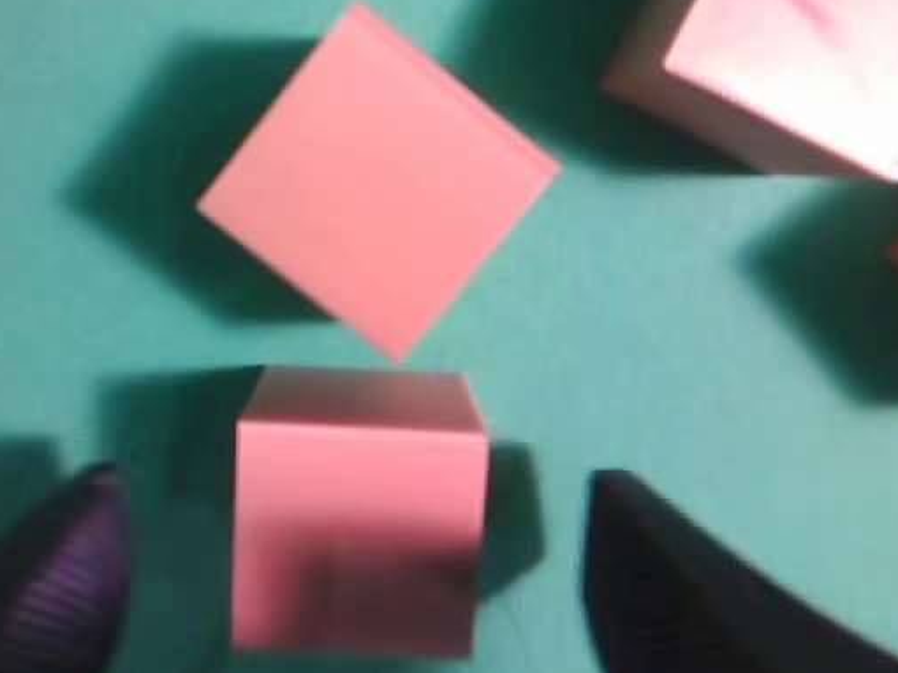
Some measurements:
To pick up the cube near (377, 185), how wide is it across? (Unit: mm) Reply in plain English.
I'd estimate 31 mm.
